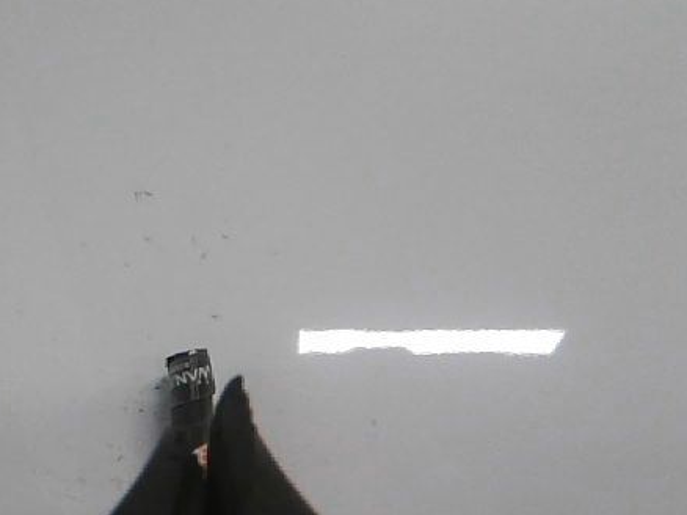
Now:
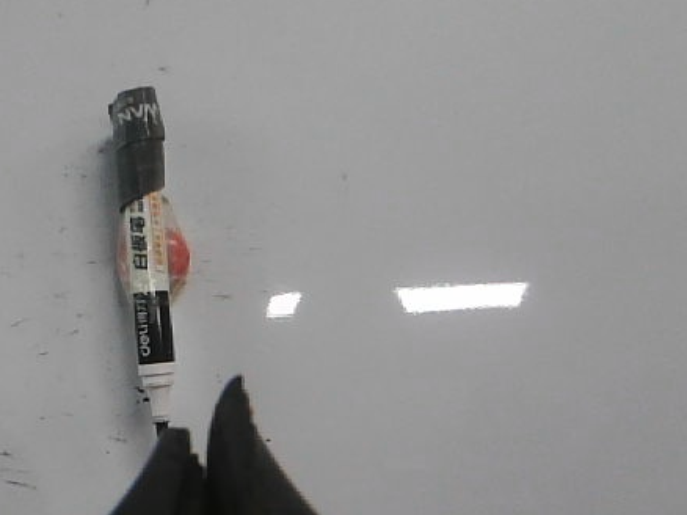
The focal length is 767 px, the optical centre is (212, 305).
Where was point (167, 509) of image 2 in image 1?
on the gripper
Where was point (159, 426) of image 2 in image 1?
out of view
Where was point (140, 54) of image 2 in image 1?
[195, 302]
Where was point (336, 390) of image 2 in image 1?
out of view
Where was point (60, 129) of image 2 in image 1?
[122, 366]
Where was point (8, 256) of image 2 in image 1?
[71, 480]
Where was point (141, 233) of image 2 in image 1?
hidden
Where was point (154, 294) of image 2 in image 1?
out of view
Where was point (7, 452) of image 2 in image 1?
out of view
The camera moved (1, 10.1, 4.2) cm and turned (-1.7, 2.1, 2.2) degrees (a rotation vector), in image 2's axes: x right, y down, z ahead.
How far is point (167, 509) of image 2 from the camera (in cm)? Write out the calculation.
In image 1: it moves with the camera, so can't triangulate
Depth by eye ≈ 9.4 cm
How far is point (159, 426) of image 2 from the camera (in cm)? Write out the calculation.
In image 1: out of view, so can't triangulate
Depth by eye ≈ 32.8 cm
